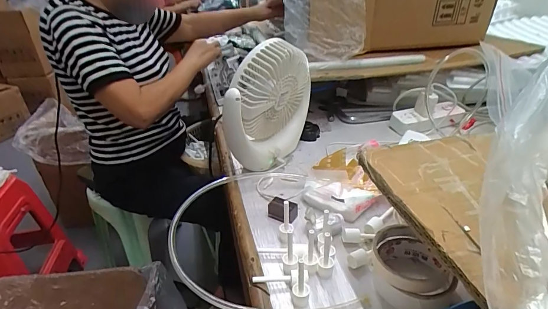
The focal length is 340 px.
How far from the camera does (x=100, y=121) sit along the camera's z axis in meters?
0.831

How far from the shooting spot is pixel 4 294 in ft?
2.387

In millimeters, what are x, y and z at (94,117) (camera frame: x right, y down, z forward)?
(-438, -90, 829)

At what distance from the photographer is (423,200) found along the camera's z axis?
0.302 meters

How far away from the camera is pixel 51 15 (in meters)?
0.673

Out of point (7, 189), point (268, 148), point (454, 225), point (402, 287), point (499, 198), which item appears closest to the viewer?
point (499, 198)

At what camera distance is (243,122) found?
54.6 cm

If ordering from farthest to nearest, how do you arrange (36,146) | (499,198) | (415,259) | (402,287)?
(36,146), (415,259), (402,287), (499,198)

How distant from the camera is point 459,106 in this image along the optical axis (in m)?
0.703

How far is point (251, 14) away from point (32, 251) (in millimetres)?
1390

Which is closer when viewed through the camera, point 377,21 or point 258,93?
point 258,93

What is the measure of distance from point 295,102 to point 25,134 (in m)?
1.275

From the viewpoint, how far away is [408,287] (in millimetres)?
357

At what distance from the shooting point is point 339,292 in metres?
0.393

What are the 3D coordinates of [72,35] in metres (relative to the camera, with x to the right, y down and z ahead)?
(-0.409, -0.242, 0.691)

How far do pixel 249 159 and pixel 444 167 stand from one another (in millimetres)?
336

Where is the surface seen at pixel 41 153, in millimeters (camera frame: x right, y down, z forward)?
(-881, -3, 1285)

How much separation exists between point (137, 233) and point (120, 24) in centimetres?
61.4

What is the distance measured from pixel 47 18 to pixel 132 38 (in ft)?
0.670

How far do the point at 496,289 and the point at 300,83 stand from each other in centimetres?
45.5

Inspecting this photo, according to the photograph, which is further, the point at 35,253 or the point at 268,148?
the point at 35,253

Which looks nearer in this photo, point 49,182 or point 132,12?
point 132,12

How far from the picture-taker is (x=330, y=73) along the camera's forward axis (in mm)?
699
